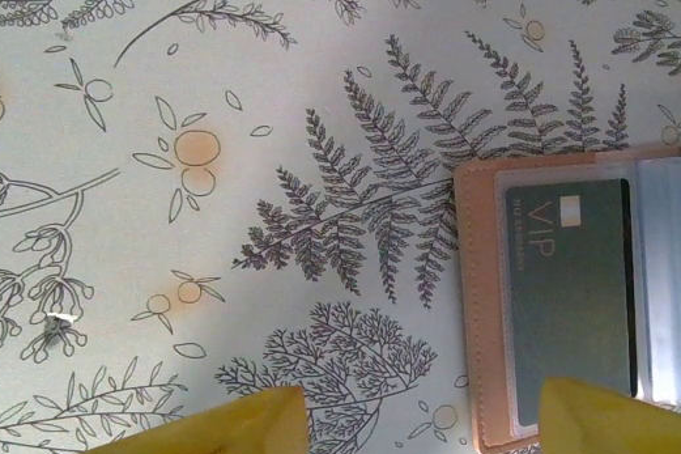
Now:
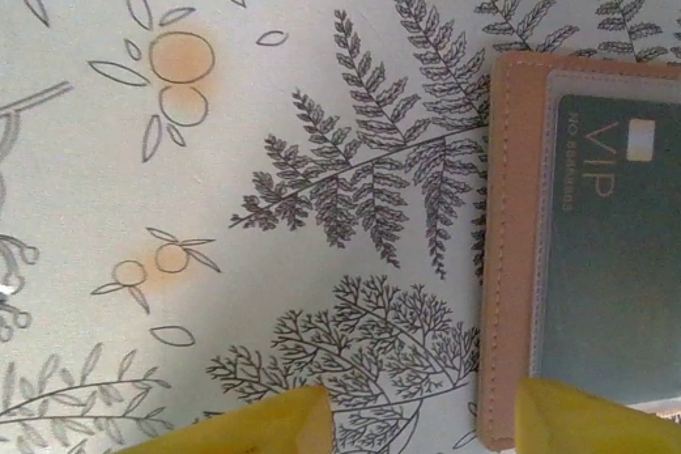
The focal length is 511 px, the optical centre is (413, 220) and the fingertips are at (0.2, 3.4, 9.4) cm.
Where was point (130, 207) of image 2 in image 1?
[159, 255]
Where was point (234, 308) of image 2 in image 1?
[235, 328]
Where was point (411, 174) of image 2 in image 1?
[366, 225]
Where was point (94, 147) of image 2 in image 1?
[135, 213]
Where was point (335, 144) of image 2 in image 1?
[308, 205]
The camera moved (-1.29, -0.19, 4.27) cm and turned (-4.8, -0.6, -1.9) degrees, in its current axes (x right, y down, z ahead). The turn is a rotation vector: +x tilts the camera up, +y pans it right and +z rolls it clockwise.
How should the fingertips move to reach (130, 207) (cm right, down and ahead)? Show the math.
Match in image 1: (159, 255)
Lens distortion: small
Corrected for the turn = (159, 255) rotated by (4.8, 0.6, 1.9) degrees = (166, 204)
Shift in x = 166 - 130 = 36 px
Pixels from centre = 166 - 413 = -247 px
Depth = (focal length × move right - pixels from centre × move ahead) / shift = (511 × (-1.29) - (-247) × 4.27) / 36 = (-659.19 - (-1054.69)) / 36 = 395.5 / 36 = 11.0 cm
Right of the camera = (x - centre x) × depth / focal length = (130 - 413) × 11.0 / 511 = -6.1 cm
Down from the camera = (y - centre y) × depth / focal length = (207 - 220) × 11.0 / 511 = -0.3 cm
From the fingertips = (right, down, depth) - fingertips = (-6.1, -0.3, 11.0) - (0.2, 3.4, 9.4) = (-6.3, -3.7, 1.6) cm
Is that point where the fingertips would close? no
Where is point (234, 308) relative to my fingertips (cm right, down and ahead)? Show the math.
Match in image 1: (235, 328)
Lens distortion: small
Corrected for the turn = (235, 328) rotated by (4.8, 0.6, 1.9) degrees = (241, 278)
Shift in y = 278 - 308 = -30 px
Pixels from centre = 278 - 220 = 58 px
Depth = (focal length × move down - pixels from centre × move ahead) / shift = (511 × (-0.19) - 58 × 4.27) / (-30) = (-97.09 - 247.66) / (-30) = -344.75 / (-30) = 11.5 cm
Right of the camera = (x - centre x) × depth / focal length = (234 - 413) × 11.5 / 511 = -4.0 cm
Down from the camera = (y - centre y) × depth / focal length = (308 - 220) × 11.5 / 511 = 2.0 cm
From the fingertips = (right, down, depth) - fingertips = (-4.0, 2.0, 11.5) - (0.2, 3.4, 9.4) = (-4.2, -1.4, 2.1) cm
Is that point where the fingertips would close? no
